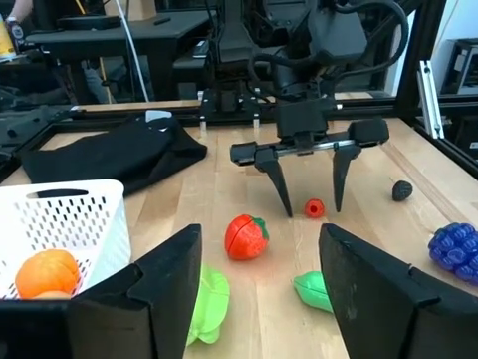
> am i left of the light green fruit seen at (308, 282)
Yep
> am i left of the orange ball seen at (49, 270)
Nope
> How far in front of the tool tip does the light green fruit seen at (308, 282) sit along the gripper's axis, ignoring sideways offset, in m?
0.140
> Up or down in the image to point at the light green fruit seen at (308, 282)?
down
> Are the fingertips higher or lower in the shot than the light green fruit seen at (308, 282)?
Higher
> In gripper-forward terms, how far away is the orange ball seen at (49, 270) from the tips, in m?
0.142
